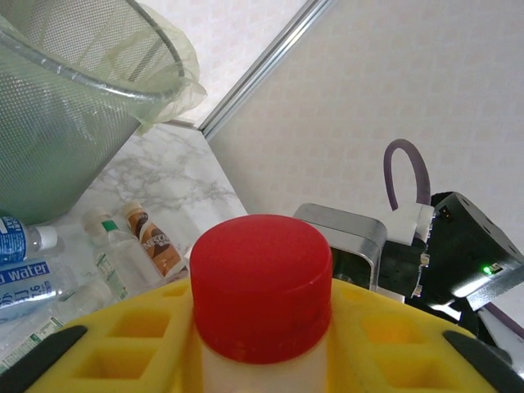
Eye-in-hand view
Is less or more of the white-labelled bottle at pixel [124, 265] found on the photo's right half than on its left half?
less
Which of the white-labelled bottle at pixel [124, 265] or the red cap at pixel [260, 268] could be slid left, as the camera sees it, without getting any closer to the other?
the white-labelled bottle
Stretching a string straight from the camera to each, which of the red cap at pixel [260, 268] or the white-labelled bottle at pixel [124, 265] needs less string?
the red cap
